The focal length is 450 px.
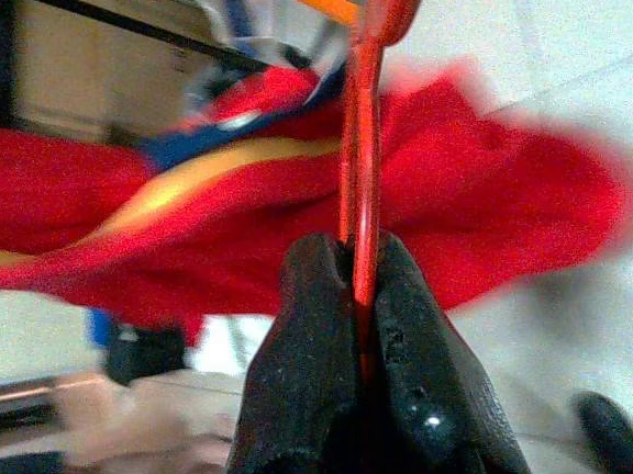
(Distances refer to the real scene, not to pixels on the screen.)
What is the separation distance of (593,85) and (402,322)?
75.5cm

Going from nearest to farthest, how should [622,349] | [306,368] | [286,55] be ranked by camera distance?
[306,368], [622,349], [286,55]

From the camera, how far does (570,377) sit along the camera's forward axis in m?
0.69

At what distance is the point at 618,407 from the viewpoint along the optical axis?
663mm

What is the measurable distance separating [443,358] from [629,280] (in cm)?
71.1

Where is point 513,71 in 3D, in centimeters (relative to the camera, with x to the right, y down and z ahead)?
(33.2, -27.9, 73.8)

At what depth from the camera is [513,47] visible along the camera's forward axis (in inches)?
29.00

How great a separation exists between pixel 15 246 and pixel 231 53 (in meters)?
0.81

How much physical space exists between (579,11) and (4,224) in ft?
2.60

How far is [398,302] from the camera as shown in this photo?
6.9 centimetres

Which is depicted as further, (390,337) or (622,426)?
(622,426)

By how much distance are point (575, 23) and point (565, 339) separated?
0.49 meters

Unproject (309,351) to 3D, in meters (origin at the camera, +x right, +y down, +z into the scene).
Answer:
(-0.001, 0.016, 0.061)

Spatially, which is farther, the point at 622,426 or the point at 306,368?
the point at 622,426

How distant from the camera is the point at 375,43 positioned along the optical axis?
8.0cm

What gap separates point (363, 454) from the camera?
0.06 m

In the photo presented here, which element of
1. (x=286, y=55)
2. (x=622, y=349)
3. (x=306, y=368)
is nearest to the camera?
(x=306, y=368)

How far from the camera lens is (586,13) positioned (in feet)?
2.17

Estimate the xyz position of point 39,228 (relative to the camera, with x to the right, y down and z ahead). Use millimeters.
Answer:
(-119, -4, 188)

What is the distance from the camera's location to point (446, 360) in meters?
0.06

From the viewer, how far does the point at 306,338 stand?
0.06m

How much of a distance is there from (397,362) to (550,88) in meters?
0.78

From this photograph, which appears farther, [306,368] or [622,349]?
[622,349]
